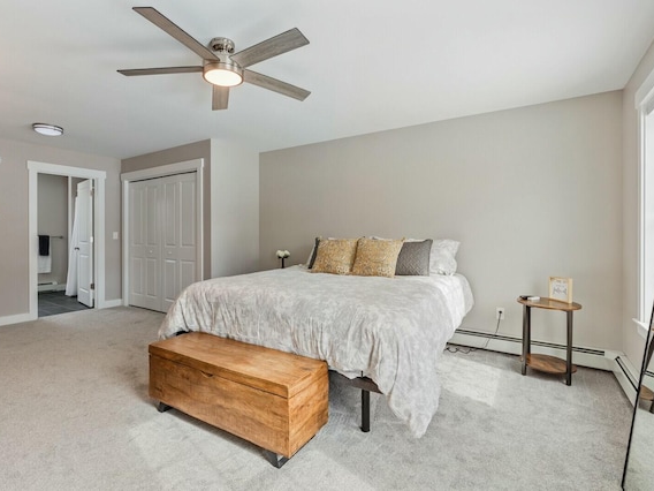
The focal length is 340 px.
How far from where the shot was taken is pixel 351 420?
2023 mm

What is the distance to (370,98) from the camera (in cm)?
298

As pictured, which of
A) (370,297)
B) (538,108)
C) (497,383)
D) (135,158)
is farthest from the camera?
(135,158)

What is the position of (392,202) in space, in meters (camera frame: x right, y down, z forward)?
(0.73, -0.49, 3.83)

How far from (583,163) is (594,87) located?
594mm

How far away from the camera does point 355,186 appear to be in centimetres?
408

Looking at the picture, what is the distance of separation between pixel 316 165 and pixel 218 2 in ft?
8.83

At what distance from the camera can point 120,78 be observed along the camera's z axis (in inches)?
99.9

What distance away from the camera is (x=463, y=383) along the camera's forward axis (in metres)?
2.56

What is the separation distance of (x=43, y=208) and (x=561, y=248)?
320 inches

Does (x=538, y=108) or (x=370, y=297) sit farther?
(x=538, y=108)

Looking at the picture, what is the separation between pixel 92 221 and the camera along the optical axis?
16.5ft

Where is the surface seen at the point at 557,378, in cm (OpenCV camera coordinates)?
(178, 103, 265)

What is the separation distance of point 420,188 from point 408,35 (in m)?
1.84

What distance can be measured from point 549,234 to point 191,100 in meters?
3.41

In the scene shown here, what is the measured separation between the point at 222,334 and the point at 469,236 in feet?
8.25

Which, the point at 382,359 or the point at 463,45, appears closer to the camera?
the point at 382,359

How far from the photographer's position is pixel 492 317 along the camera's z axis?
3318 millimetres

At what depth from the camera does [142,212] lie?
497cm

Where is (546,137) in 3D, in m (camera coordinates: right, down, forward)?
(1.96, -0.96, 3.07)

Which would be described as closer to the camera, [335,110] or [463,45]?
[463,45]

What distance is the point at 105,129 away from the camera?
3.69 m

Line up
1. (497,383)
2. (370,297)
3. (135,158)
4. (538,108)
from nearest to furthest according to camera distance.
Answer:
(370,297) → (497,383) → (538,108) → (135,158)
